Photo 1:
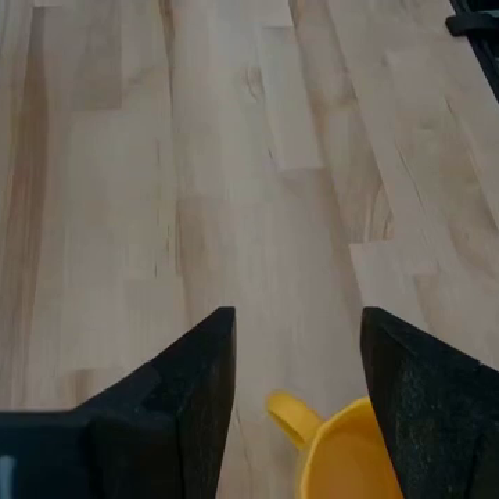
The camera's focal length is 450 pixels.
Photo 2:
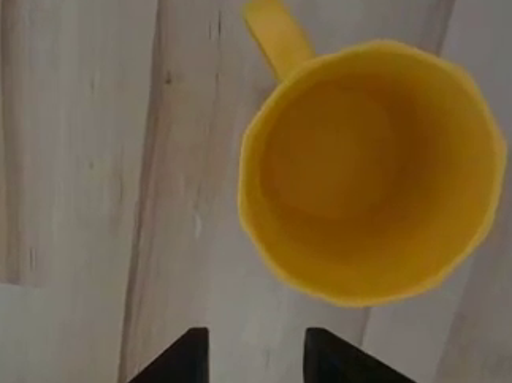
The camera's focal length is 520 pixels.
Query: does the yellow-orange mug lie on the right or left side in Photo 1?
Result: right
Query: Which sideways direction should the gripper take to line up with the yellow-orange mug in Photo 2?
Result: right
